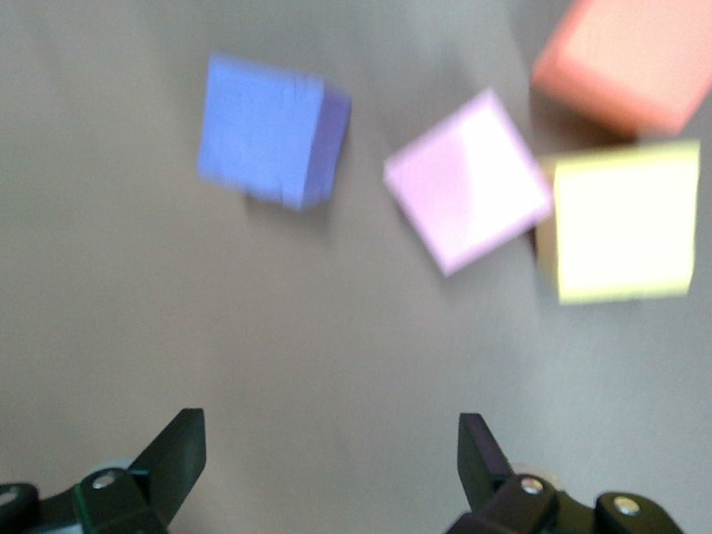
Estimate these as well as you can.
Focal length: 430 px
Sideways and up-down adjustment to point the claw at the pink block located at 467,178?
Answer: Shift it 61 mm right and 102 mm up.
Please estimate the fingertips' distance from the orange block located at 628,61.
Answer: Something like 197 mm.
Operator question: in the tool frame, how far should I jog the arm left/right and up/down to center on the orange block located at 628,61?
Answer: Shift 125 mm right and 150 mm up.
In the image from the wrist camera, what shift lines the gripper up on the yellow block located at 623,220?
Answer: 134 mm right and 83 mm up.
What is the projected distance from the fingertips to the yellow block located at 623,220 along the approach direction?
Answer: Looks like 44 mm.
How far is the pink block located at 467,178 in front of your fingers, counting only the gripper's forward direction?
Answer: Close to 49 mm.
